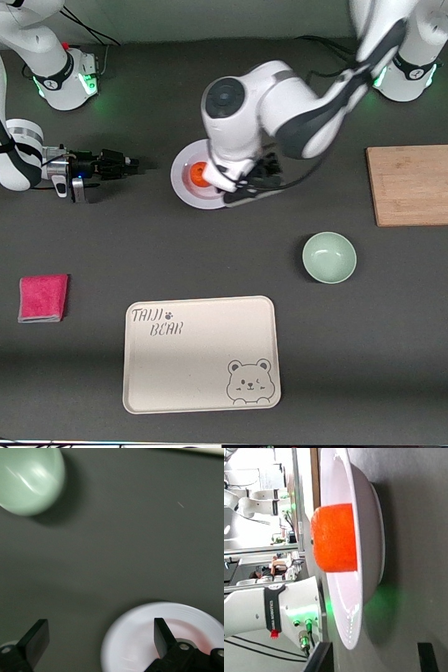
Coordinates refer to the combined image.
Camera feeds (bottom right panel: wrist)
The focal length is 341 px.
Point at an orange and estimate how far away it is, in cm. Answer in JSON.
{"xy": [335, 538], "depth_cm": 29.5}
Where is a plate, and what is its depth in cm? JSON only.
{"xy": [360, 598], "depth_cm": 24.5}
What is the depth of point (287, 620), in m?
0.88
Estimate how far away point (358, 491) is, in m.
0.25
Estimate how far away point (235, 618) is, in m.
0.84
